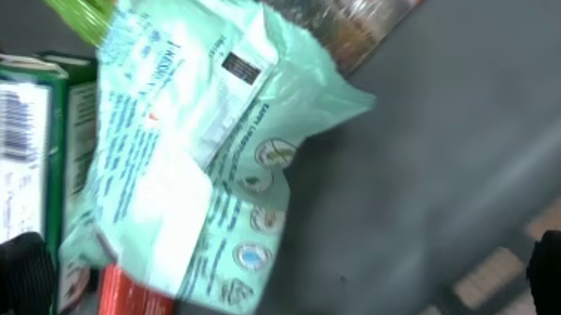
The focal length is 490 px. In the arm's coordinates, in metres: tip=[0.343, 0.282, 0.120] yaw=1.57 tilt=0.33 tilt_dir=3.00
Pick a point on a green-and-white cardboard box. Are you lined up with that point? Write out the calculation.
Green-and-white cardboard box: pixel (43, 86)
Spot straight below the gripper: (282, 177)
Error right in the picture ≈ -0.076 m
Error up in the picture ≈ 0.025 m
Picture right, in the arm's axes = (cos(yaw), sin(yaw)) = (cos(1.57), sin(1.57)) = (0.001, 1.000)
Picture up, in the arm's axes = (-sin(yaw), cos(yaw)) = (-1.000, 0.001)
Move = error right * picture right + error up * picture up = -0.076 * (0.001, 1.000) + 0.025 * (-1.000, 0.001) = (-0.025, -0.076) m
Target = tip + move = (0.343, 0.282) + (-0.025, -0.076) = (0.318, 0.206) m
Distance to move = sqrt((-0.025)^2 + (-0.076)^2) = 0.080 m
Lined up (within 0.02 m)? 0.080 >= 0.02, so no
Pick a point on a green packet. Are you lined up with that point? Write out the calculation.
Green packet: pixel (222, 85)
Spot straight below the gripper: (282, 177)
Error right in the picture ≈ -0.017 m
Error up in the picture ≈ 0.029 m
Picture right, in the arm's axes = (cos(yaw), sin(yaw)) = (cos(1.57), sin(1.57)) = (0.001, 1.000)
Picture up, in the arm's axes = (-sin(yaw), cos(yaw)) = (-1.000, 0.001)
Move = error right * picture right + error up * picture up = -0.017 * (0.001, 1.000) + 0.029 * (-1.000, 0.001) = (-0.029, -0.017) m
Target = tip + move = (0.343, 0.282) + (-0.029, -0.017) = (0.314, 0.265) m
Distance to move = sqrt((-0.029)^2 + (-0.017)^2) = 0.034 m
Lined up (within 0.02 m)? 0.034 >= 0.02, so no
